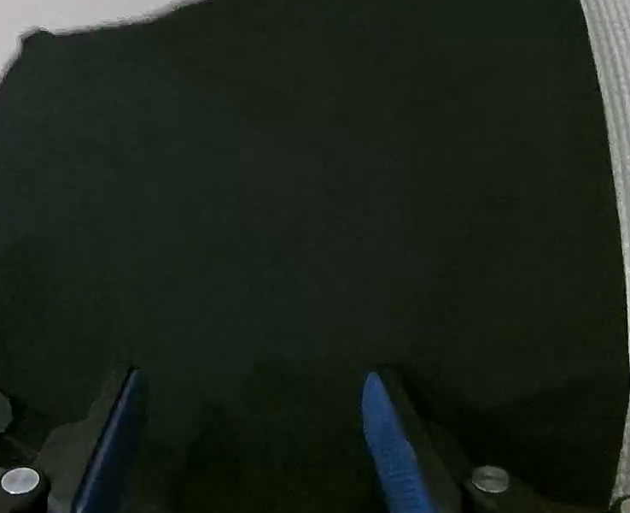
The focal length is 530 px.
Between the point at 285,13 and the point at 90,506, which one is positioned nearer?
the point at 90,506

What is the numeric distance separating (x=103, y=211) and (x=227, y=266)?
2.60 inches

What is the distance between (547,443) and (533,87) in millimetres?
93

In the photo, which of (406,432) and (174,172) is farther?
(174,172)

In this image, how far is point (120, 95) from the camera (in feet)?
0.684

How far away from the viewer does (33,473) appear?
0.240ft

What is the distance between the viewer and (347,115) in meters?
0.160

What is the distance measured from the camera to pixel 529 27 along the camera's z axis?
14.0 cm

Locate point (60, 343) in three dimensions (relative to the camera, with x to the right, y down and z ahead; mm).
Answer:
(-99, 35, 187)

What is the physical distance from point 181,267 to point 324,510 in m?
0.090

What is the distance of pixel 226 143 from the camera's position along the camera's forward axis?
0.583ft

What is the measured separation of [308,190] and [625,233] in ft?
0.302

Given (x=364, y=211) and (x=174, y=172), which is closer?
(x=364, y=211)

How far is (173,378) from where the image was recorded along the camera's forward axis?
160 mm

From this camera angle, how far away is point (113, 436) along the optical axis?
0.296 feet

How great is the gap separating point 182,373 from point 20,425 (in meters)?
0.091

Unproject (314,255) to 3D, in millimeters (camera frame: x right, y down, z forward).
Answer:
(0, 0, 151)

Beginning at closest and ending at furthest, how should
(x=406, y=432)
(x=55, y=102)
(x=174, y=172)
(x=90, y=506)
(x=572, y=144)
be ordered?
(x=90, y=506), (x=406, y=432), (x=572, y=144), (x=174, y=172), (x=55, y=102)

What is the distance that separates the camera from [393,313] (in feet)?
0.448

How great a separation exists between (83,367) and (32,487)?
11.7 cm

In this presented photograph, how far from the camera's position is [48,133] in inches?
8.80

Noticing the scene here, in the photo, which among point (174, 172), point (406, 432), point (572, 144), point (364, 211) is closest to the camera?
point (406, 432)

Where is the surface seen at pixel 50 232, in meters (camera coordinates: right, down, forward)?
(-0.112, -0.010, 0.205)
